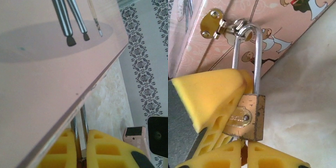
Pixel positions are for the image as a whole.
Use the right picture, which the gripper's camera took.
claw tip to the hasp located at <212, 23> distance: 82 millimeters
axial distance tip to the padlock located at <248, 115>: 6 millimeters
